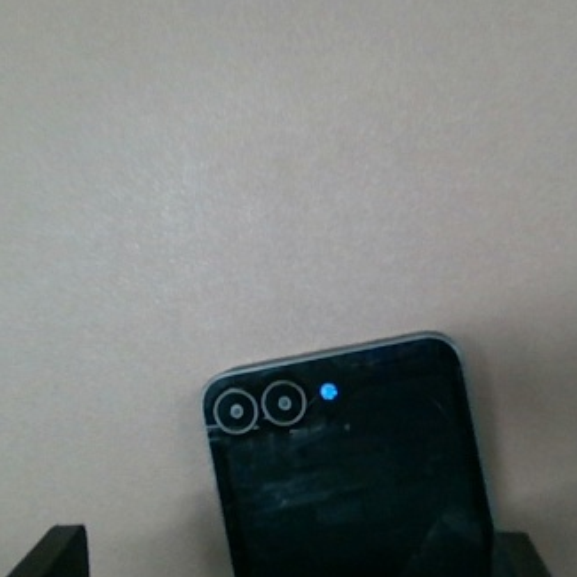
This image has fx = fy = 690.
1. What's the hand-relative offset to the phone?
right: 12 mm, then up: 15 mm, then forward: 27 mm
